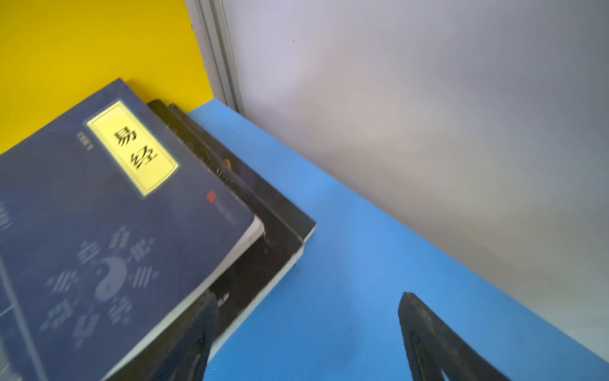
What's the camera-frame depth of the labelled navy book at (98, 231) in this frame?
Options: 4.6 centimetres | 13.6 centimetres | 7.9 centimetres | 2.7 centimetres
13.6 centimetres
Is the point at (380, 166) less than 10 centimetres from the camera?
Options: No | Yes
No
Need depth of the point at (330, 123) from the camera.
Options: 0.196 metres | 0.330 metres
0.330 metres
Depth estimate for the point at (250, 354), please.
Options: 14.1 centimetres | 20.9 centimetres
14.1 centimetres
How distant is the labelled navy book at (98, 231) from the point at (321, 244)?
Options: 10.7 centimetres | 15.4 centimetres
15.4 centimetres
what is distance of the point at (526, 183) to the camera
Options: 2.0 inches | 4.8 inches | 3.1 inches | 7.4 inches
7.4 inches
